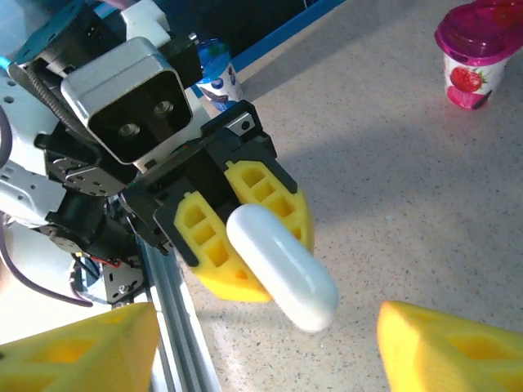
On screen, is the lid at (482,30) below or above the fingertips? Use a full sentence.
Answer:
In the picture, the lid at (482,30) is above the fingertips.
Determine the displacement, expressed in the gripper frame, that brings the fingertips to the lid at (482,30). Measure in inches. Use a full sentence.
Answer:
The arm brings its fingertips to the lid at (482,30) by translating the gripper 9.6in right, 3.3in up and 13.3in forward.
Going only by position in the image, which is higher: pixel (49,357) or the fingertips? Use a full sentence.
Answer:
In the image, the fingertips appear higher than pixel (49,357).
